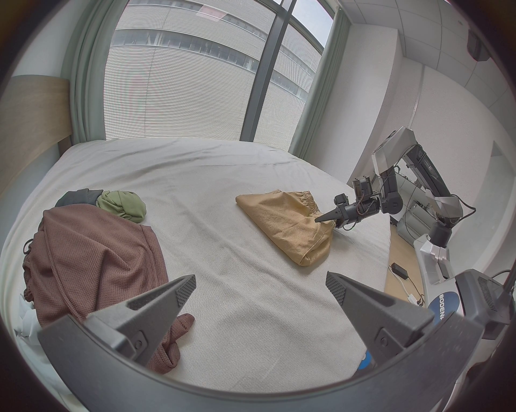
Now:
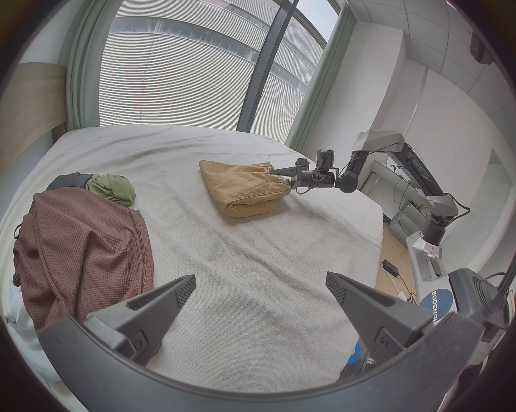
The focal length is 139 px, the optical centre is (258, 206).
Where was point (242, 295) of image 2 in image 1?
[255, 307]
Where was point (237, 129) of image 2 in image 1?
[241, 138]
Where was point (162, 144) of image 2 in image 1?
[169, 157]
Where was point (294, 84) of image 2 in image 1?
[294, 91]
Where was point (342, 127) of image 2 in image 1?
[344, 131]
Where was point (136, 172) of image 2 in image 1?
[145, 187]
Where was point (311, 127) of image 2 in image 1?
[314, 132]
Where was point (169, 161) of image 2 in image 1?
[177, 175]
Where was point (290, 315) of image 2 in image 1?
[302, 325]
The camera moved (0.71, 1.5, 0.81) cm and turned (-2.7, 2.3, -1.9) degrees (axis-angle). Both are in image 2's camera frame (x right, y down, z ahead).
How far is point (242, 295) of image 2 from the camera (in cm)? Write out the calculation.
In image 1: (255, 307)
Lens distortion: too large to triangulate
Depth ≈ 19.5 cm
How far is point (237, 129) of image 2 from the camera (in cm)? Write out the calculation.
In image 1: (241, 138)
Lens distortion: too large to triangulate
Depth ≈ 143.5 cm
